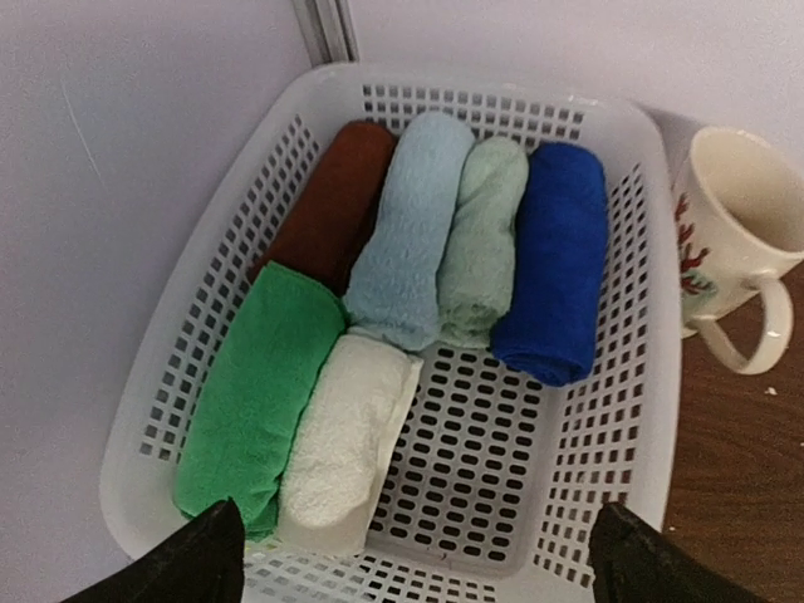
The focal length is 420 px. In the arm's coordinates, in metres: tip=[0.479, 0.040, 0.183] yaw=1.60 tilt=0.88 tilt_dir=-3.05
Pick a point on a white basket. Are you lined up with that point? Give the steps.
White basket: pixel (506, 467)
Where the gripper would land if lowered straight down: (438, 516)
Error right in the picture ≈ 0.044 m
Error up in the picture ≈ 0.030 m
Picture right, in the arm's axes = (cos(yaw), sin(yaw)) = (cos(1.60), sin(1.60)) = (-0.029, 1.000)
Picture up, in the arm's axes = (-sin(yaw), cos(yaw)) = (-1.000, -0.029)
Move = error right · picture right + error up · picture up = 0.044 · (-0.029, 1.000) + 0.030 · (-1.000, -0.029) = (-0.031, 0.043) m
Goal = tip + move = (0.479, 0.040) + (-0.031, 0.043) = (0.448, 0.083) m
Length of the move = √((-0.031)² + 0.043²) = 0.053 m
Lined up (within 0.02 m)? 0.053 ≥ 0.02, so no
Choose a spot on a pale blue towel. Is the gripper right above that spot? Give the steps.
Pale blue towel: pixel (390, 300)
Where the gripper would land if lowered straight down: (438, 516)
Error right in the picture ≈ -0.023 m
Error up in the picture ≈ 0.115 m
Picture right, in the arm's axes = (cos(yaw), sin(yaw)) = (cos(1.60), sin(1.60)) = (-0.029, 1.000)
Picture up, in the arm's axes = (-sin(yaw), cos(yaw)) = (-1.000, -0.029)
Move = error right · picture right + error up · picture up = -0.023 · (-0.029, 1.000) + 0.115 · (-1.000, -0.029) = (-0.114, -0.026) m
Goal = tip + move = (0.479, 0.040) + (-0.114, -0.026) = (0.365, 0.014) m
Length of the move = √((-0.114)² + (-0.026)²) = 0.117 m
Lined up (within 0.02 m)? 0.117 ≥ 0.02, so no
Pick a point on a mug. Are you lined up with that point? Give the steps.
Mug: pixel (738, 194)
Where the gripper would land if lowered straight down: (438, 516)
Error right in the picture ≈ 0.196 m
Error up in the picture ≈ 0.164 m
Picture right, in the arm's axes = (cos(yaw), sin(yaw)) = (cos(1.60), sin(1.60)) = (-0.029, 1.000)
Picture up, in the arm's axes = (-sin(yaw), cos(yaw)) = (-1.000, -0.029)
Move = error right · picture right + error up · picture up = 0.196 · (-0.029, 1.000) + 0.164 · (-1.000, -0.029) = (-0.170, 0.191) m
Goal = tip + move = (0.479, 0.040) + (-0.170, 0.191) = (0.309, 0.231) m
Length of the move = √((-0.170)² + 0.191²) = 0.256 m
Lined up (within 0.02 m)? 0.256 ≥ 0.02, so no
